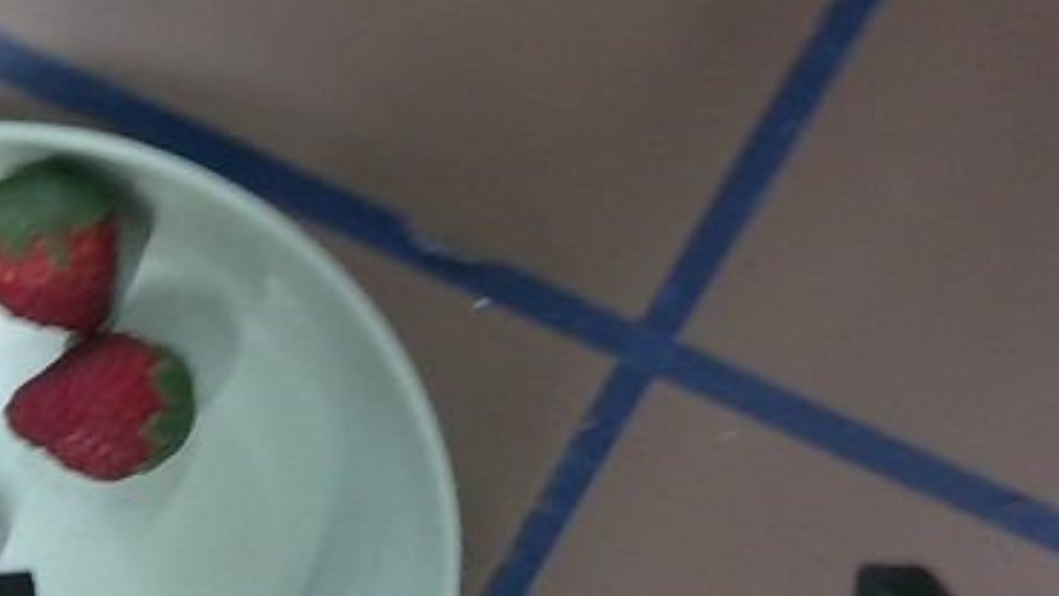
Question: What's the strawberry at pixel <113, 407>'s width (centimetres)? Answer in JSON.
Answer: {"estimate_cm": 3.3}

